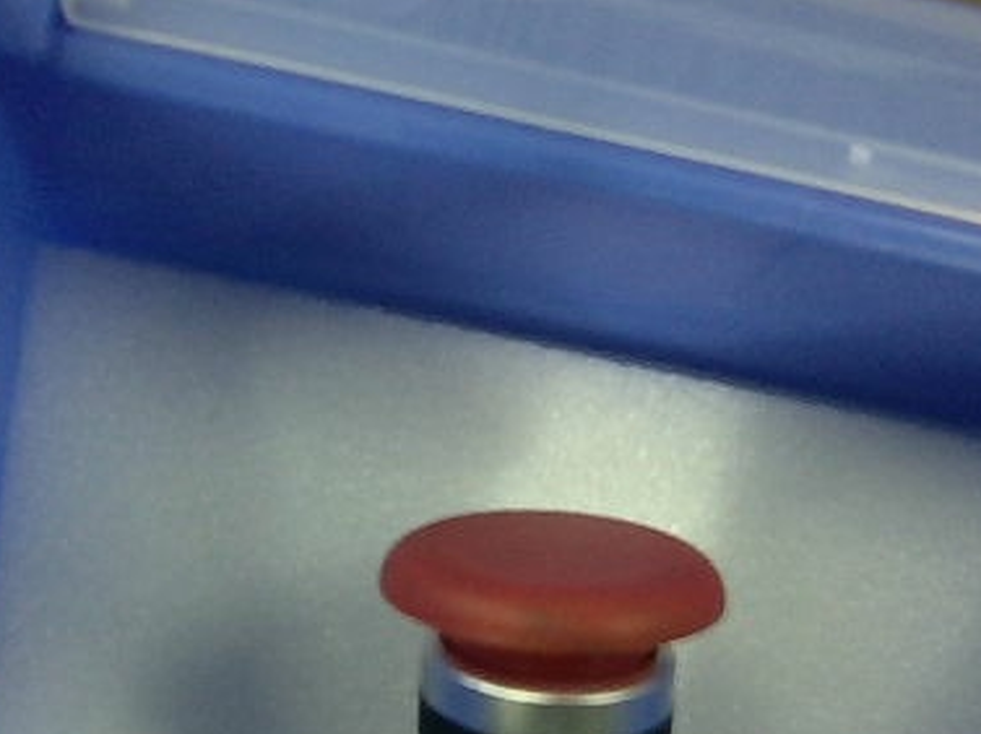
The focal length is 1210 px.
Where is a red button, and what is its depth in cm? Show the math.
Location: (545, 599)
Edge pixels: (380, 581), (719, 618)
Span in pixels = sqrt((719 - 380)^2 + (618 - 581)^2) = 341 px
Physical span: about 3.7 cm
Distance from the camera = focal length * physical span / span in pixels = 1210 * 3.7 / 341 = 13.1 cm
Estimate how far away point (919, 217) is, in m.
0.128
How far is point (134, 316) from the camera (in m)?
0.161
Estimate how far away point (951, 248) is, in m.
0.130
